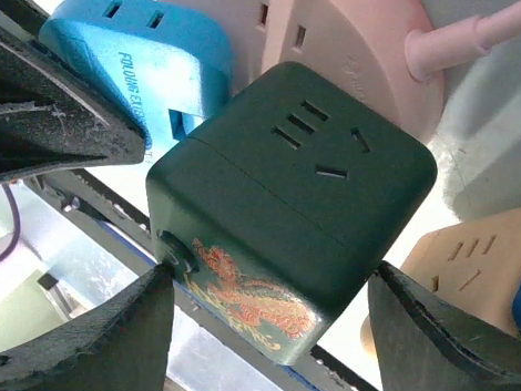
(1) If a cloth is pulled across the picture starting from the left edge, which gets covered first: the plug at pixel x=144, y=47 or the dark green box-shaped adapter?
A) the plug B) the dark green box-shaped adapter
Solution: A
(2) Sweeping your eyes across the image from right to left, which do you reach first, the dark green box-shaped adapter or the plug?
A) the dark green box-shaped adapter B) the plug
Solution: A
(3) A scan reads the image's pixels row by row starting from the bottom. Which does it reach first, the plug or the dark green box-shaped adapter?
A) the plug B) the dark green box-shaped adapter
Solution: B
